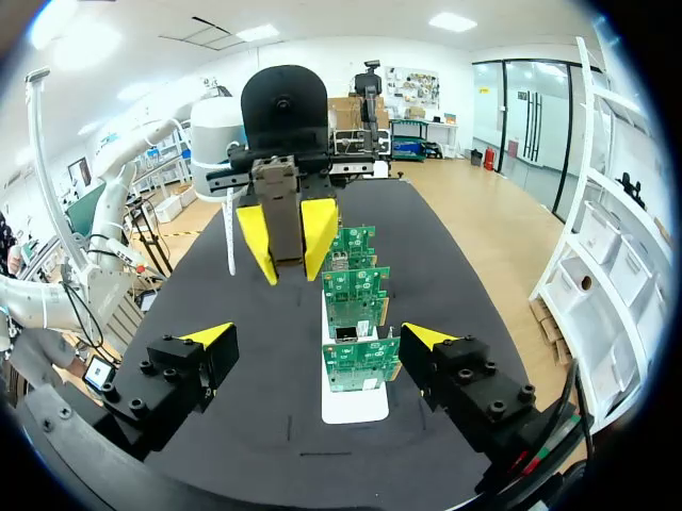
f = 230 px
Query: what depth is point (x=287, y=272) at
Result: 0.436m
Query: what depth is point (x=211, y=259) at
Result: 0.497m
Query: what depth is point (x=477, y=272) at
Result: 1.350m
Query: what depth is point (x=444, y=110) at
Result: 3.384m
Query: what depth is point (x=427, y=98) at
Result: 3.294m
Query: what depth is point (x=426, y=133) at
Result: 3.607m
